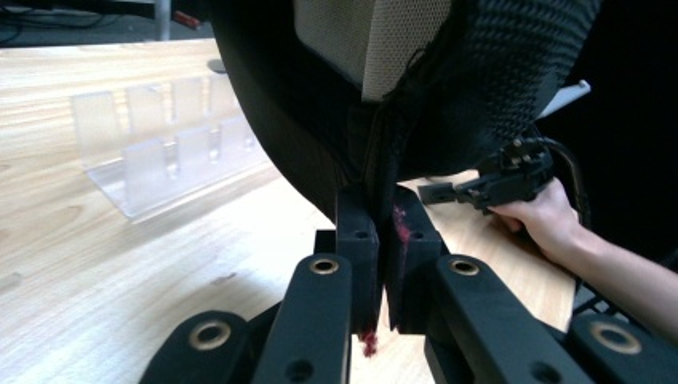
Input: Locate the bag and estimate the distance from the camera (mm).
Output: <448, 87>, 74 mm
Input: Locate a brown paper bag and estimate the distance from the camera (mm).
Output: I can't find the brown paper bag in this picture.
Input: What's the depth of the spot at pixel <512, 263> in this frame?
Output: about 377 mm
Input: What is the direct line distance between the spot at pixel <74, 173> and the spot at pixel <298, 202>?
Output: about 184 mm
